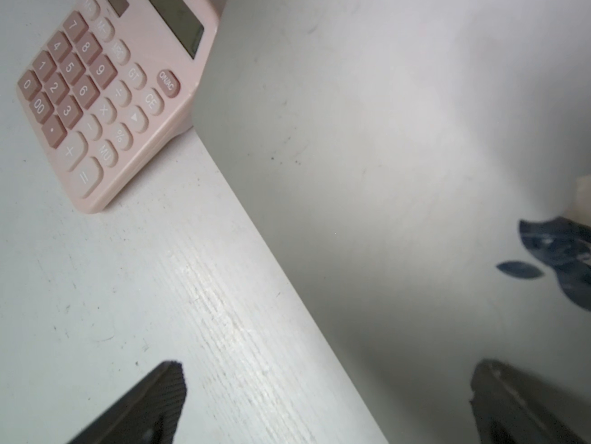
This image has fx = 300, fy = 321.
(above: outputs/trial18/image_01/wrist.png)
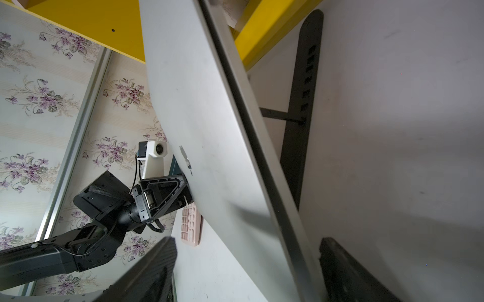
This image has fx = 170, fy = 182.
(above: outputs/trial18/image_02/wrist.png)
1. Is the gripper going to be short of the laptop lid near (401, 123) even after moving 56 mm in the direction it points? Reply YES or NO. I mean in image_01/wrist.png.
NO
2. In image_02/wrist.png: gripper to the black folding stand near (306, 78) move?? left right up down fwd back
Right 59 mm, up 73 mm, forward 113 mm
